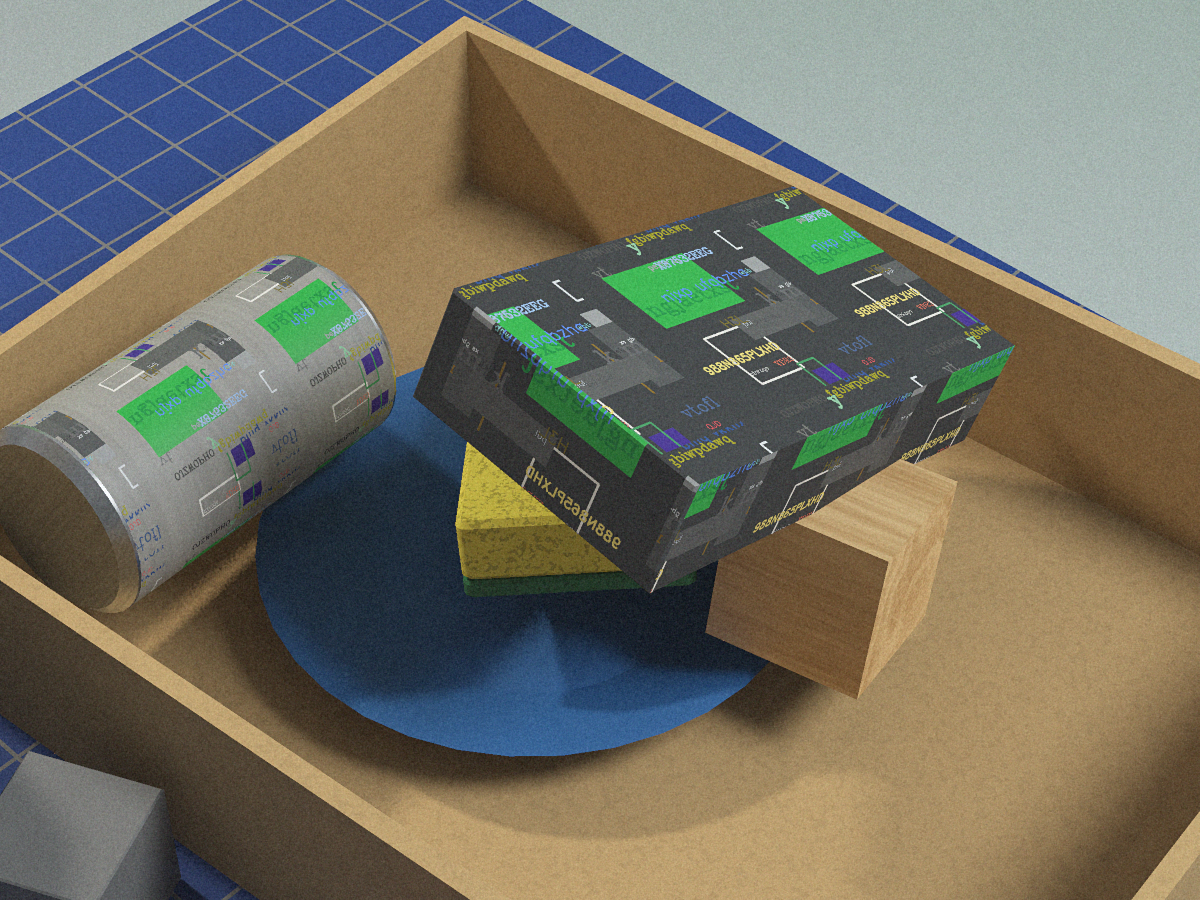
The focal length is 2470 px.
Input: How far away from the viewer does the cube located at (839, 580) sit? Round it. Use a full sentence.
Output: The cube located at (839, 580) is at a depth of 72 centimetres.
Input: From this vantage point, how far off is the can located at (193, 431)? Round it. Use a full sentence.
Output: The can located at (193, 431) sits 74 centimetres from the camera.
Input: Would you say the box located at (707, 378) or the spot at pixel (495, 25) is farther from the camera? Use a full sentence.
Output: Looking at the box located at (707, 378) and the spot at pixel (495, 25), the one further back is the spot at pixel (495, 25).
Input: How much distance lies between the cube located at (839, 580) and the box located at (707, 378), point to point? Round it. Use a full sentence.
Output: The cube located at (839, 580) and the box located at (707, 378) sit about 8 centimetres from each other.
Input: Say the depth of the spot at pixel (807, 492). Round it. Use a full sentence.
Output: Measured from the camera, the spot at pixel (807, 492) is 71 centimetres away.
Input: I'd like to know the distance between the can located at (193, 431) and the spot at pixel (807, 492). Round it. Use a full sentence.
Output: A string stretched from the can located at (193, 431) to the spot at pixel (807, 492) would measure 19 centimetres.
